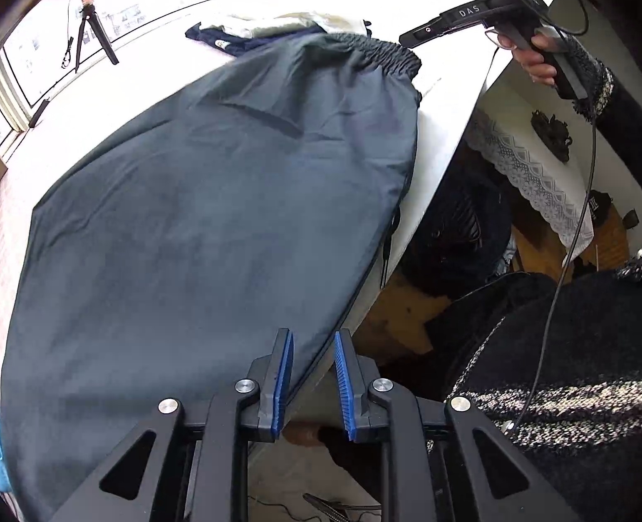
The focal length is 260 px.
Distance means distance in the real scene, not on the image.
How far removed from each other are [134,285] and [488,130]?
937 millimetres

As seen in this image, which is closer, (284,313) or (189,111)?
(284,313)

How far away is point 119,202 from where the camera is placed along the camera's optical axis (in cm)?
17.3

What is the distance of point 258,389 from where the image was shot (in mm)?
71

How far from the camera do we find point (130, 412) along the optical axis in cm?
11.9

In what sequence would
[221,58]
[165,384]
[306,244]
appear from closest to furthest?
[165,384] → [306,244] → [221,58]

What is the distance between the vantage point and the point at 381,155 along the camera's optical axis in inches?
8.35

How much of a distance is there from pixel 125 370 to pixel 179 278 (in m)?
0.081

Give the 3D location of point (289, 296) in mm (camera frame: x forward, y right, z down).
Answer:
(171, -21, 24)

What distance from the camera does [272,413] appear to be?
0.209ft

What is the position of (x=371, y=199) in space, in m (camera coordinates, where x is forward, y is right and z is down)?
(0.201, 0.041, -0.050)

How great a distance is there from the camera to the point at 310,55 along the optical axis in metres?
0.232

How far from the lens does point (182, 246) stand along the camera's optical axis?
0.175 metres

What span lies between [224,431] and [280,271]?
0.434 ft

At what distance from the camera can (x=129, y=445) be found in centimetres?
4.0

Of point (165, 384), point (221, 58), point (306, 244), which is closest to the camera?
point (165, 384)

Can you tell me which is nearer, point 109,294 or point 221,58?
point 109,294

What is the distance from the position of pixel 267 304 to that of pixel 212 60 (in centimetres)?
40.7

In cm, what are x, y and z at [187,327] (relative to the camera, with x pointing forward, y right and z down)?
(15.2, -9.0, 4.5)

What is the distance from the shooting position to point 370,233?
0.191 metres

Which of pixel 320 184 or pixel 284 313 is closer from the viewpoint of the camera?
pixel 284 313

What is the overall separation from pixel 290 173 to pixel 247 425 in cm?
19.2

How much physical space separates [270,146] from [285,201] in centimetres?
6.3
